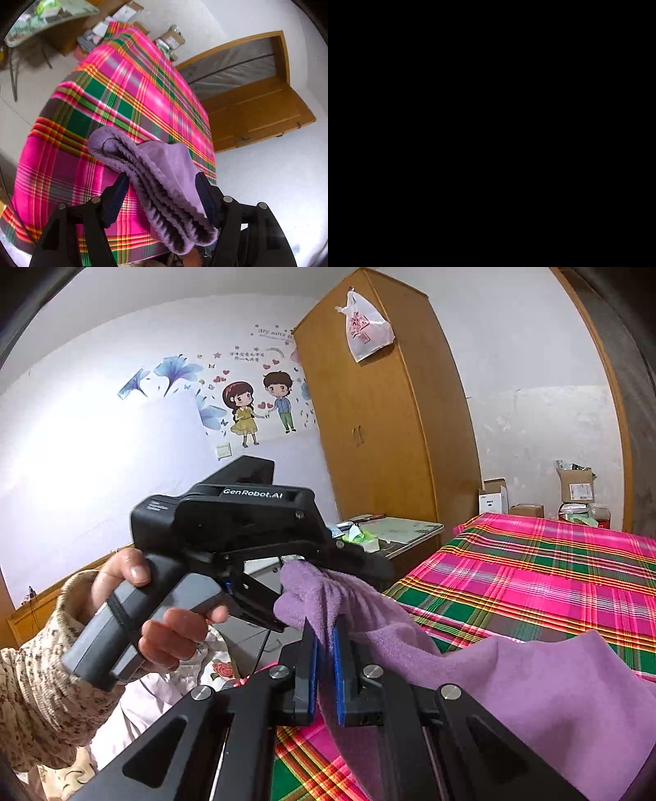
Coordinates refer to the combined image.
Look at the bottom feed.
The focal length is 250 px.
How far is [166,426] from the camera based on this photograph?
1.089m

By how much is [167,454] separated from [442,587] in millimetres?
1452

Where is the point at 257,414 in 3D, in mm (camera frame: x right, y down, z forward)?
(-415, -861, 1353)

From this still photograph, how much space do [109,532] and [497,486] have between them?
2.223 meters

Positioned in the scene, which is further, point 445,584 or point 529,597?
point 445,584

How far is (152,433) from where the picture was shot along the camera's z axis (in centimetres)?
105.6

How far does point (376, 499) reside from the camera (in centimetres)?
136.6

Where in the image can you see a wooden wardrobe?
(389, 423)

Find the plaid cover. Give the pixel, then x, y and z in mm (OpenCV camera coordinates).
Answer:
(532, 571), at (333, 28, 302)

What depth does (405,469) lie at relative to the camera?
1.104 metres

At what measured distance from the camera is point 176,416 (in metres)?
1.105

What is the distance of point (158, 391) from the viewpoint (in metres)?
1.001

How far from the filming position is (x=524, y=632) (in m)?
0.214

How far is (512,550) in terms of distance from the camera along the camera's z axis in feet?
1.246

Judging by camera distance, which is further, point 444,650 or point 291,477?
point 291,477

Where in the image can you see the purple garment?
(512, 682)

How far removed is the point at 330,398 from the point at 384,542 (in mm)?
992

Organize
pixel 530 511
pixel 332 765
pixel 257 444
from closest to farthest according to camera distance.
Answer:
1. pixel 332 765
2. pixel 530 511
3. pixel 257 444

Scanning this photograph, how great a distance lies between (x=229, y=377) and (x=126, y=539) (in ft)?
3.739

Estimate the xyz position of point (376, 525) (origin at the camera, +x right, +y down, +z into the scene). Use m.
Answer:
(0.248, -0.136, 1.180)
